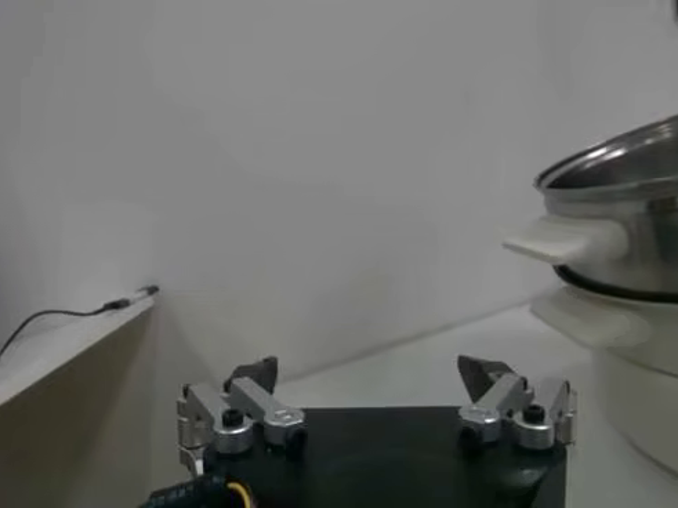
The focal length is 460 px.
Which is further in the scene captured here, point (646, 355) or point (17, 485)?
point (17, 485)

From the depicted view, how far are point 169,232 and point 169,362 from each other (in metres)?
0.216

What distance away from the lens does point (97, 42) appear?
64.6cm

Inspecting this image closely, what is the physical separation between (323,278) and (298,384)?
0.554ft

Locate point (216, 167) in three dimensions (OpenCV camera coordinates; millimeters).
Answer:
(-181, -127, 672)

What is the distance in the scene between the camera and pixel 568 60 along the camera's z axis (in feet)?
2.014

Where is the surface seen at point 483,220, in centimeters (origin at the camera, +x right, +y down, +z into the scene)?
(21.4, -5.0, 66.7)

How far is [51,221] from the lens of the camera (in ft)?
2.312

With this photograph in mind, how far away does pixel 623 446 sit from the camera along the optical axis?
0.358 metres

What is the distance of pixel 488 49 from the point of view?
617 millimetres

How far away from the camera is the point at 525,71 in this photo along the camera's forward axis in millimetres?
620

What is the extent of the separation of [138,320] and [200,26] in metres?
0.453

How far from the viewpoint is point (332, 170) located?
0.664 meters

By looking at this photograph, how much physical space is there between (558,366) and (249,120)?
0.515m

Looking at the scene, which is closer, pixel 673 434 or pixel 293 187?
pixel 673 434

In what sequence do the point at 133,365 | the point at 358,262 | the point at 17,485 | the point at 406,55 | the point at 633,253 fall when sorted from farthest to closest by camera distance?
the point at 17,485, the point at 133,365, the point at 358,262, the point at 406,55, the point at 633,253

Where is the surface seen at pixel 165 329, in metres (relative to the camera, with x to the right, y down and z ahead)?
(-0.281, 0.121, 0.732)

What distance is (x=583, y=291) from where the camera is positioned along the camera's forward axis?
30.7 cm

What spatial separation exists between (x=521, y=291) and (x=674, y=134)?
0.319 meters

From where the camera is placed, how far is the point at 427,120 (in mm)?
642

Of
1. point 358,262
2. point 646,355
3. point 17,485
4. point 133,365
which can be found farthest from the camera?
point 17,485

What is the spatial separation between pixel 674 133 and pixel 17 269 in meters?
0.896

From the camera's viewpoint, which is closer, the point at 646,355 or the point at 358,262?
the point at 646,355
